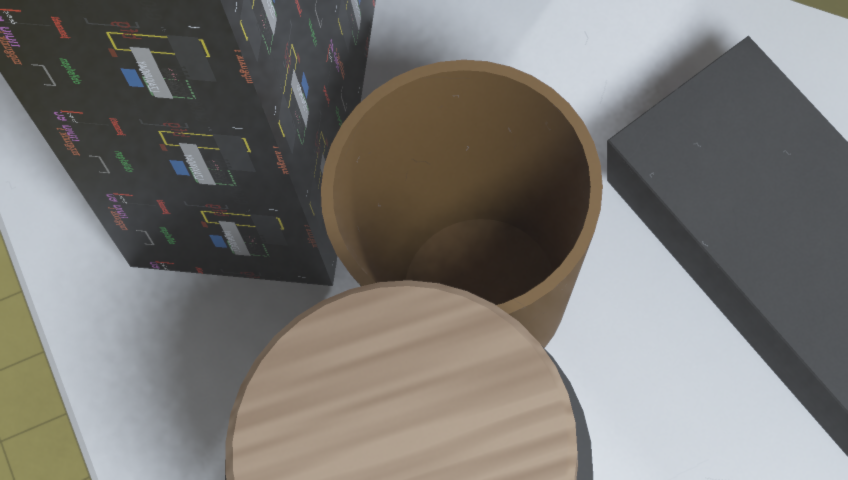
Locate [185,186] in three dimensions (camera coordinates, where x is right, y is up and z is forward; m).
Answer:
(-0.062, 0.014, 0.518)

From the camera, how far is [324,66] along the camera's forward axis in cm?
53.6

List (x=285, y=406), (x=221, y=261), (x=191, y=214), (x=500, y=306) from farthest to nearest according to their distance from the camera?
(x=221, y=261) → (x=191, y=214) → (x=500, y=306) → (x=285, y=406)

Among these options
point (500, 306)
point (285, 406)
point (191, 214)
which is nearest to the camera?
point (285, 406)

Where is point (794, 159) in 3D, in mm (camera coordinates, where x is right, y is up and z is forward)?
(102, 22, 551)

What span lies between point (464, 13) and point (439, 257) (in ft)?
0.26

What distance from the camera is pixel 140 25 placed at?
1.404 ft

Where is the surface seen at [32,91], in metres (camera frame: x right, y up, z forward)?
(-0.092, 0.035, 0.471)

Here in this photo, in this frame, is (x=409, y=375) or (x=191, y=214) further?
(x=191, y=214)

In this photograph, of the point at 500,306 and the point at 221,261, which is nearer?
the point at 500,306

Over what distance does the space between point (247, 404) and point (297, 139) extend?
92 mm

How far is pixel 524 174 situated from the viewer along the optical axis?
1.802ft

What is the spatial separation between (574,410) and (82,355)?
18.7cm

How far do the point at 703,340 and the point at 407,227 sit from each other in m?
0.09

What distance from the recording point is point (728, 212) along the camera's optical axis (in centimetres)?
54.7

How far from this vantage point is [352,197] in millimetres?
521

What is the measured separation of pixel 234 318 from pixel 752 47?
16.7 centimetres

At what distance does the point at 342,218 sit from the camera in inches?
20.05

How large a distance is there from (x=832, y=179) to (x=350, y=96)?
14.0 cm

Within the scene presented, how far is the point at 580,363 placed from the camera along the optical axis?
0.57m

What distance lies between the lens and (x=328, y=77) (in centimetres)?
54.3

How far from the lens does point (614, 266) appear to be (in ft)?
1.90

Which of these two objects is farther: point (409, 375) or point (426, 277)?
point (426, 277)
